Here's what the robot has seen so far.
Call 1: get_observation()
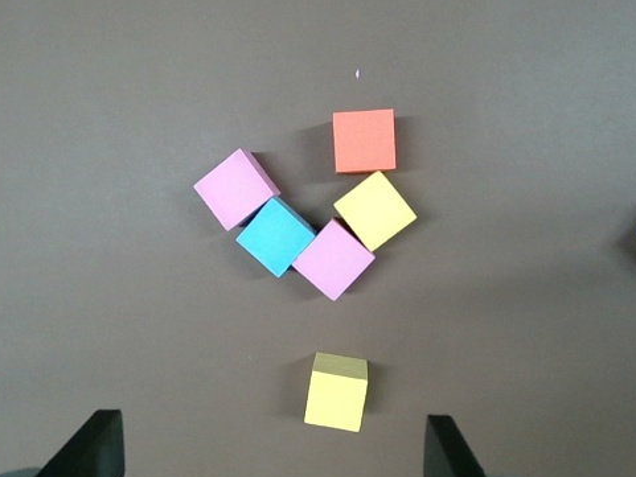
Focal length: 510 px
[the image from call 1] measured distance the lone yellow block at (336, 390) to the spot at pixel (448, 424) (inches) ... 16.3
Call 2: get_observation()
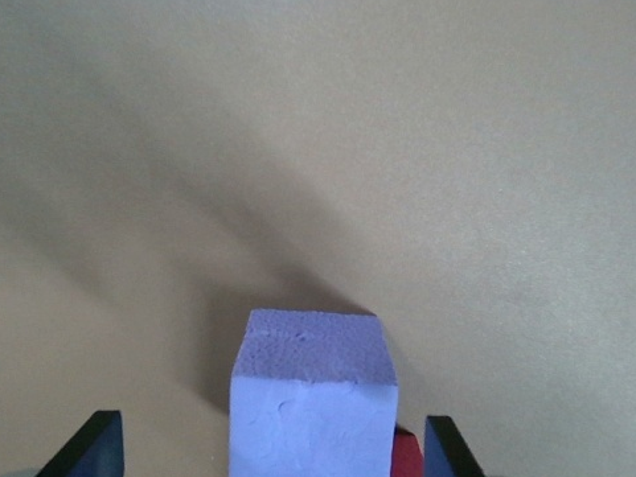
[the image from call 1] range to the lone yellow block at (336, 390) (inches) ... 21.2
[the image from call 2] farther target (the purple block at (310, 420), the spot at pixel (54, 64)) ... spot at pixel (54, 64)
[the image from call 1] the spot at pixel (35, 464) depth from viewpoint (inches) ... 24.7
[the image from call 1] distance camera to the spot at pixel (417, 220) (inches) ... 23.0
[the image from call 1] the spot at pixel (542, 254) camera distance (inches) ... 22.9
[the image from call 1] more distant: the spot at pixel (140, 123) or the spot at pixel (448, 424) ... spot at pixel (140, 123)
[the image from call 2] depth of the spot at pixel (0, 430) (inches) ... 9.7
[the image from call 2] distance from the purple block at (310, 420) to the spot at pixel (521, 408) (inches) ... 4.7
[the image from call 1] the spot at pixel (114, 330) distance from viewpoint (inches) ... 24.0
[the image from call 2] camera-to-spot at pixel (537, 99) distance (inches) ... 8.2
